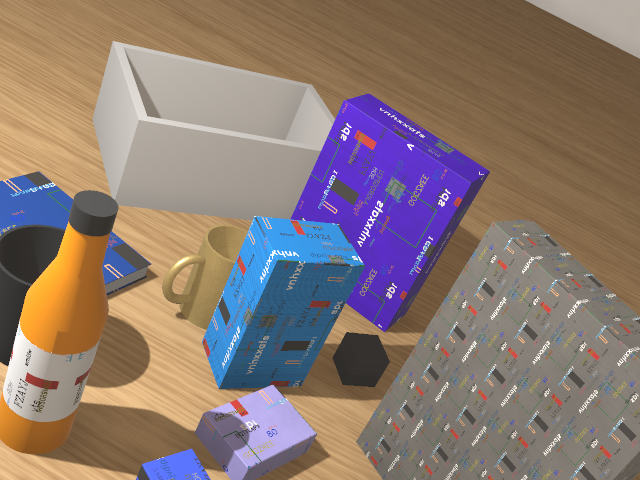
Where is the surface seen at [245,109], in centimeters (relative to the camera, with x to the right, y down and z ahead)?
(-10.9, -19.2, 113.2)

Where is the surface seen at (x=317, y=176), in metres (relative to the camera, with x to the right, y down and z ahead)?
(-0.003, -0.076, 0.920)

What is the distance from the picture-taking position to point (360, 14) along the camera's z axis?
2022 mm

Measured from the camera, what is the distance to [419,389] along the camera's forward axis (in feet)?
2.293

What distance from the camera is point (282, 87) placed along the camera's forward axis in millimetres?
1130

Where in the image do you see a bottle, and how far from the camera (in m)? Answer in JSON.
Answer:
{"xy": [59, 333], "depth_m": 0.548}

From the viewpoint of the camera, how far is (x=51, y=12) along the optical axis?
129.8 cm

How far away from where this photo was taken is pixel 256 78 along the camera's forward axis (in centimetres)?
110.5

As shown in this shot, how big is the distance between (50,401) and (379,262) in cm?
43.5

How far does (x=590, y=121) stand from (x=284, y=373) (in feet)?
5.089

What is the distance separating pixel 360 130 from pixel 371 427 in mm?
330

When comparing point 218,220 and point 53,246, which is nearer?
point 53,246

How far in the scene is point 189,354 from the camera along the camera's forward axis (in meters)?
0.778

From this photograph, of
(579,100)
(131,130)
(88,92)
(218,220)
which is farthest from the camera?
(579,100)

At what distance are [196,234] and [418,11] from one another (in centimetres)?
156.6

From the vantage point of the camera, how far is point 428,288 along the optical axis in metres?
1.057

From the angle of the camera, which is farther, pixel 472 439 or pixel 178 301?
pixel 178 301

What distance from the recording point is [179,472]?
61.3 centimetres
